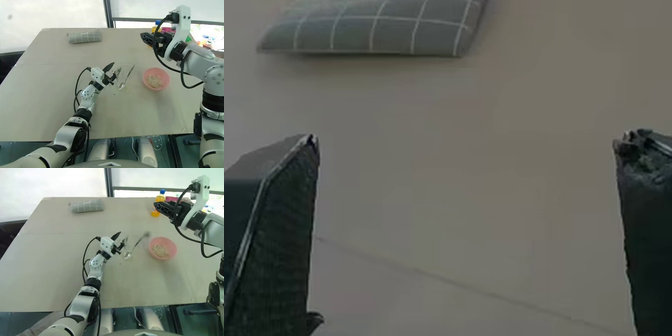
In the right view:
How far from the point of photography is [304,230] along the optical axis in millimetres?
93

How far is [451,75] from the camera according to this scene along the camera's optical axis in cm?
55.1

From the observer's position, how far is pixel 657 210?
87mm

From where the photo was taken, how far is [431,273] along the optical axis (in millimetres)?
400

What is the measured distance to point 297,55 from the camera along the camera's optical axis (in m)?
0.638

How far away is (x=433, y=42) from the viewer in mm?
556

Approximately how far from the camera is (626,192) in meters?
0.101

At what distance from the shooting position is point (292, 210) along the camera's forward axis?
0.086m

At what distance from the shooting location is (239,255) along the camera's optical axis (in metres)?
0.067

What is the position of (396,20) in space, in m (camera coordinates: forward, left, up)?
(0.569, 0.046, 0.131)
